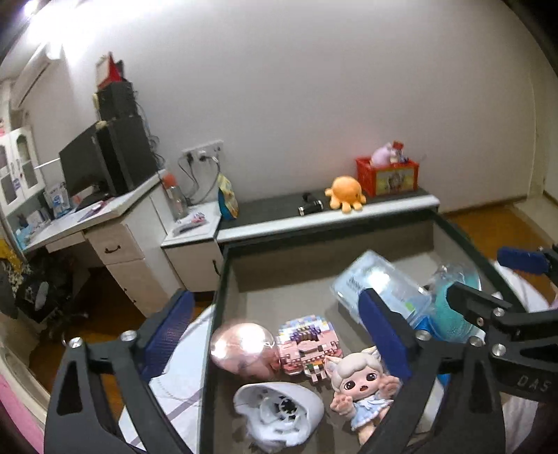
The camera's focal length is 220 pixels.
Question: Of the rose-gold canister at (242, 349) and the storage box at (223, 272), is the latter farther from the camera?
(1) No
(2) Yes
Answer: 2

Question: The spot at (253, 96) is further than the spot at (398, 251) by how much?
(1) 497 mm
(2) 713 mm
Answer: 2

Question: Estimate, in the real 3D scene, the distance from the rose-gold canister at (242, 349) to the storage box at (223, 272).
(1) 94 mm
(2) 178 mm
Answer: 1

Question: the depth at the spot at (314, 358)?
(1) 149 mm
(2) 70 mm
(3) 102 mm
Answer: 1

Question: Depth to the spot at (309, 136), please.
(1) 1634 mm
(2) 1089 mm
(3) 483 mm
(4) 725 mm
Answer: 2

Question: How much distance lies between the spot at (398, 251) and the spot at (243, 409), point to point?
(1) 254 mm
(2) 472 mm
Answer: 1

